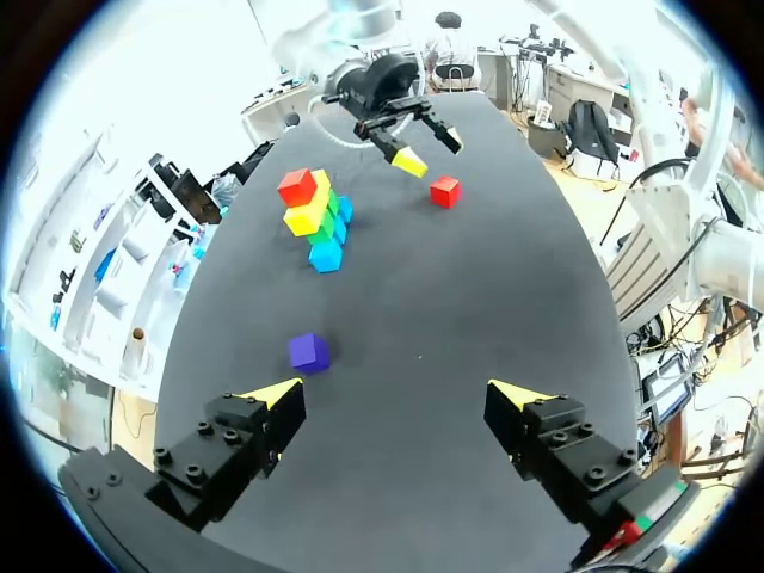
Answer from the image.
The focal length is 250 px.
> Is the blue cube at (x=325, y=257) more than 9 centimeters in width? Answer yes or no.
No.
> Please tell me the depth of the yellow cube at (x=303, y=220) as seen from the camera.
Somewhere near 25.2 centimeters.
